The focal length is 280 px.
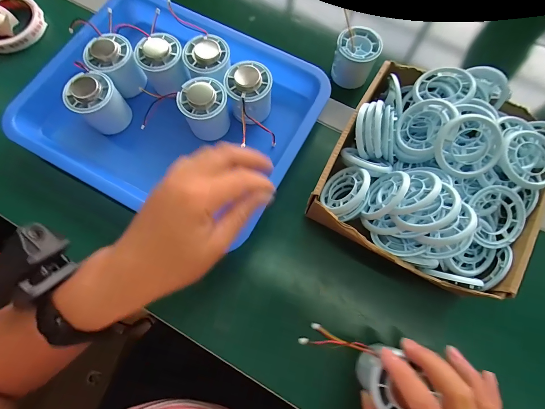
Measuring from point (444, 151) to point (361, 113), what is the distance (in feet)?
0.279

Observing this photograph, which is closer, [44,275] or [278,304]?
[44,275]

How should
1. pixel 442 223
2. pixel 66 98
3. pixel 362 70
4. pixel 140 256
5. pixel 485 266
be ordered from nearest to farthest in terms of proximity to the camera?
pixel 140 256 < pixel 442 223 < pixel 485 266 < pixel 66 98 < pixel 362 70

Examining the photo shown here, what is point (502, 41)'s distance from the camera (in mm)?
806

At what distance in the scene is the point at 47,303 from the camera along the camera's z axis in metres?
0.205

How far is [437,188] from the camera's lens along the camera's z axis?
245mm

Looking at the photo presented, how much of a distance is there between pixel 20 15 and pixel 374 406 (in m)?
0.656

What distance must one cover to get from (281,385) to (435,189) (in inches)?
9.39

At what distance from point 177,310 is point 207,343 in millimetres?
46

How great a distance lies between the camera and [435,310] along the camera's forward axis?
1.032ft

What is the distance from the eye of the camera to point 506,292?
24.1 cm

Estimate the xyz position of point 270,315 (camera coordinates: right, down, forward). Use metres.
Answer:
(-0.002, 0.122, 0.308)

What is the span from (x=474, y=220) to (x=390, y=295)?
136 millimetres

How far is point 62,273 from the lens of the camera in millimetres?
211

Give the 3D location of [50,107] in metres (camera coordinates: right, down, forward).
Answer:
(-0.278, -0.122, 0.353)

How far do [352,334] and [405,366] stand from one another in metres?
0.118

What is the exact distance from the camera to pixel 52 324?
7.96 inches

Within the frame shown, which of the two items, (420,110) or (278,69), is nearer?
(420,110)

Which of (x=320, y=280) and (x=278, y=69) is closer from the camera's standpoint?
(x=320, y=280)

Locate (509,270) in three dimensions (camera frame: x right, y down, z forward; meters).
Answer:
(0.210, 0.058, 0.250)

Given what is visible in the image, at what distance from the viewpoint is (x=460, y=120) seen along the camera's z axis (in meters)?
0.257

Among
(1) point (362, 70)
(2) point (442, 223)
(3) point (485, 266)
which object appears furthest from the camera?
(1) point (362, 70)

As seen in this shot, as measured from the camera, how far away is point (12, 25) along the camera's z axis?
15.86 inches
